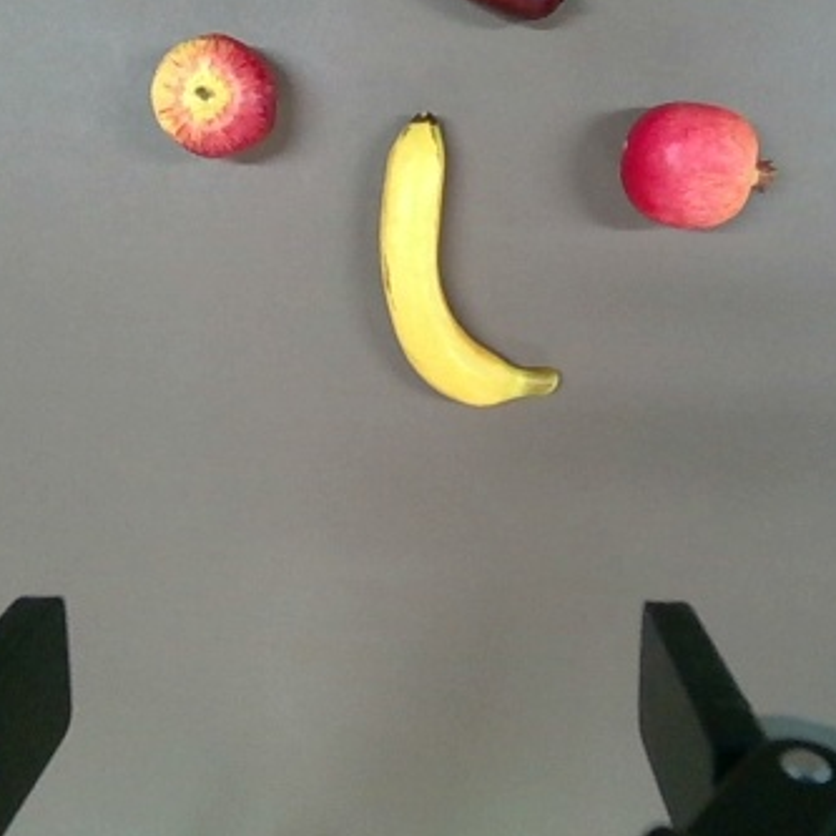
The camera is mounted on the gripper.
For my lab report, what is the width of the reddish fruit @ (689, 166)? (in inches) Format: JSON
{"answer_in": 3.5}

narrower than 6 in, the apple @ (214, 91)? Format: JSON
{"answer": true}

